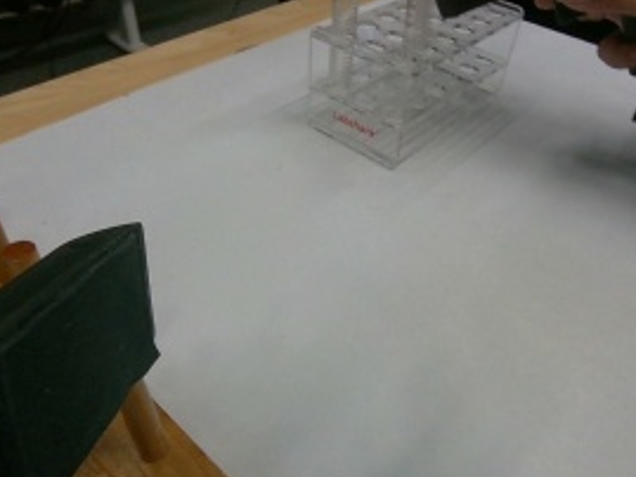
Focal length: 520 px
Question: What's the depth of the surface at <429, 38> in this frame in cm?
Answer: Roughly 33.6 centimetres.

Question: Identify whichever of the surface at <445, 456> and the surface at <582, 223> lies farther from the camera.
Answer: That would be the surface at <582, 223>.

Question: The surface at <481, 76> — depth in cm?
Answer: Looks like 39.2 centimetres.

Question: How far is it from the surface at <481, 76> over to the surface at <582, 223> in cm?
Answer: I'd say 14.6 centimetres.

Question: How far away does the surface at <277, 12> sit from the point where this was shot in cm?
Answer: It's roughly 58.5 centimetres from the lens.

